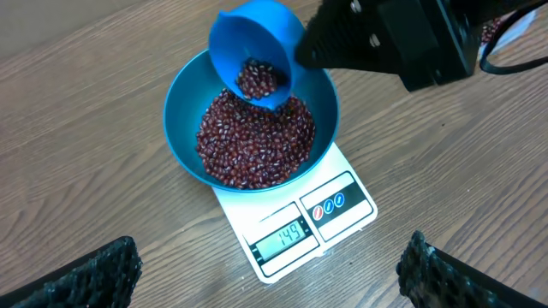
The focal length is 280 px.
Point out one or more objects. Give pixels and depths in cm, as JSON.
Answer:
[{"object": "display", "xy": [282, 233], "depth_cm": 30.3}, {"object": "bowl", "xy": [180, 127], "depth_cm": 28.5}, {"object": "scale", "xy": [347, 205], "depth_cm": 31.4}]

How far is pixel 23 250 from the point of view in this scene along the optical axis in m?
0.32

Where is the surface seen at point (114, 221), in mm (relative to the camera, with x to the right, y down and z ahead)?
(-191, 79, 328)

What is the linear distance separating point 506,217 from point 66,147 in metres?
0.56

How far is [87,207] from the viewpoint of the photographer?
1.098 ft

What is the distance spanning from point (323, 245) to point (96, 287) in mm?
256

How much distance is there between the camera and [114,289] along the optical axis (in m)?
0.08

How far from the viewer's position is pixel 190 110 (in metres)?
0.30

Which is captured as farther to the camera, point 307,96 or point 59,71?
point 59,71

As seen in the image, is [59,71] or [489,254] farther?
[59,71]

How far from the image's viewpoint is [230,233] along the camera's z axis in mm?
321

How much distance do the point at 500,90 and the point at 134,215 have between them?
1.682 ft

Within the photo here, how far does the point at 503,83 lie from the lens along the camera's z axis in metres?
0.39

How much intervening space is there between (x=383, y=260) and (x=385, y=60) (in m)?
0.24

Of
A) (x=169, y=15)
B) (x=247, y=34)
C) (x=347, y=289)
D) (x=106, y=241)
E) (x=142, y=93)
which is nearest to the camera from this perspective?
(x=247, y=34)

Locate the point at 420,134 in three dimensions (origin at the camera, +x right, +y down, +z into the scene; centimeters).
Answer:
(19.1, -2.6, 36.3)

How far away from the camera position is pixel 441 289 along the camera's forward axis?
0.252 feet

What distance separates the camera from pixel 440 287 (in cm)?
7.7
